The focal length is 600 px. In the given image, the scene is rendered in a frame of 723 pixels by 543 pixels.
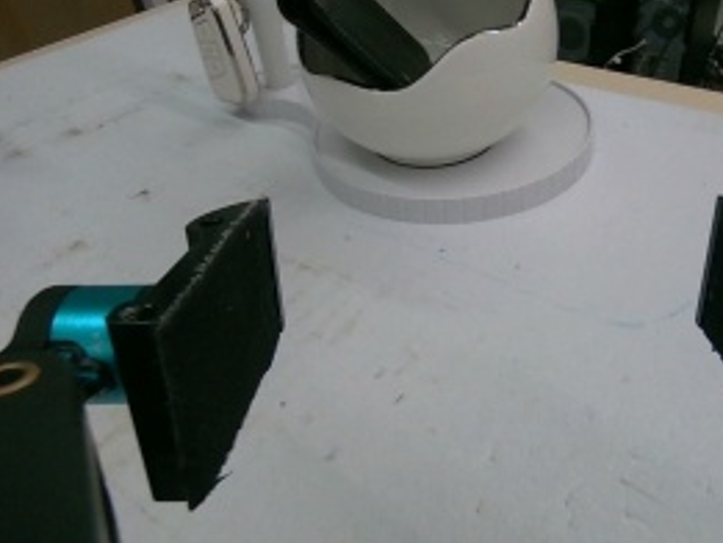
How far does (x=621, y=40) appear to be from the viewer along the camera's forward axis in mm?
1499

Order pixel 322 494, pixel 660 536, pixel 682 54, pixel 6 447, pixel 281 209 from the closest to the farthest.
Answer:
pixel 6 447 → pixel 660 536 → pixel 322 494 → pixel 281 209 → pixel 682 54

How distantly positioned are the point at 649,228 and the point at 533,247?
59 mm

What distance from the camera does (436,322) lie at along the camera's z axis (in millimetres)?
253

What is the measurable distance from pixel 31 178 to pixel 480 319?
308 millimetres

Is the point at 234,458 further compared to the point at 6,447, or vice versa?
the point at 234,458

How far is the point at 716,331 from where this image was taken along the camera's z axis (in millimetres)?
101

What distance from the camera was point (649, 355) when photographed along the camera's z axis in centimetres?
22.1

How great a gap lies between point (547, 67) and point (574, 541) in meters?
0.214

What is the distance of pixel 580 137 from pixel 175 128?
0.272 metres

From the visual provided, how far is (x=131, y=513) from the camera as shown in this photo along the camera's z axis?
0.211 meters

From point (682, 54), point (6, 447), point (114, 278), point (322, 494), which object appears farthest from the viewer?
point (682, 54)

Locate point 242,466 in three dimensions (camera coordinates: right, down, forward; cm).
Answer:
(-4.0, 6.8, 21.7)

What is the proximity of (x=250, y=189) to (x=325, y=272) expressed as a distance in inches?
3.75

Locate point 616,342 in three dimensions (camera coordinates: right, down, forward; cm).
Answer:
(10.1, 2.8, 22.8)

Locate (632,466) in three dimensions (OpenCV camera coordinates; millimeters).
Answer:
(90, 65, 189)

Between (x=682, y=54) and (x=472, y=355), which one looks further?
(x=682, y=54)

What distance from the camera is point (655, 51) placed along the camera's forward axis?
1.493 metres

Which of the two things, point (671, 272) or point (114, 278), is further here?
point (114, 278)

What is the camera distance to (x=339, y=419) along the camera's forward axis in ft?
0.735

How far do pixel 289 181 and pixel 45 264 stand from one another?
131 millimetres

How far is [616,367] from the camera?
8.64 inches

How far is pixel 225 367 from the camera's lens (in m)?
0.090
